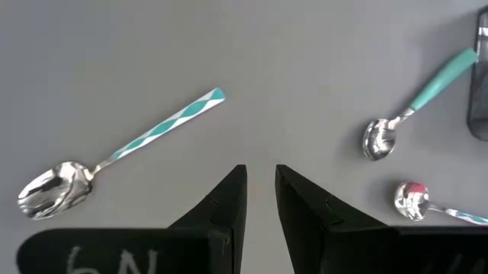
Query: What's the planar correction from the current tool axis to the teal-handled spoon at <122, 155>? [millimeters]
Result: It's 125 mm to the left and 45 mm down.
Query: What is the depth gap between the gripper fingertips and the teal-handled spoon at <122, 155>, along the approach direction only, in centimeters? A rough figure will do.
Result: Estimated 12 cm.
